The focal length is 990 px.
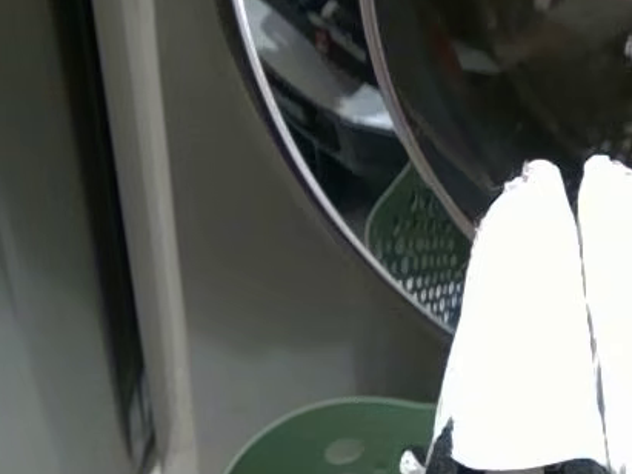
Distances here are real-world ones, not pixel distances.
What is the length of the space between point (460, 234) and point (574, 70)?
10.1 cm

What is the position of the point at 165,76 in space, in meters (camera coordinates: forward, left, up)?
(0.473, 0.065, 0.073)

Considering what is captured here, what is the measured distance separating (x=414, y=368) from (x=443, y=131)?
176 mm

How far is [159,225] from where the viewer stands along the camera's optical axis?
55.4 centimetres

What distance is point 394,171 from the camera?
45.2 cm

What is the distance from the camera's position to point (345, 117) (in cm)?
44.0

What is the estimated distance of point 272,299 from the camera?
556mm

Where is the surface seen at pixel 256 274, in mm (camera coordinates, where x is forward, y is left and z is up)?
(546, 28, -21)

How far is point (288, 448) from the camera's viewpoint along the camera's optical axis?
1.769ft

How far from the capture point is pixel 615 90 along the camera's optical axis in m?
0.40

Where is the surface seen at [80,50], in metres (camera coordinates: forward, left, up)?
(0.555, 0.120, 0.099)

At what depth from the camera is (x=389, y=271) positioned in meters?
0.50

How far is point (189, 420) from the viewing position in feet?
2.21

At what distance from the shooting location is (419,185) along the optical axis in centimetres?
45.3
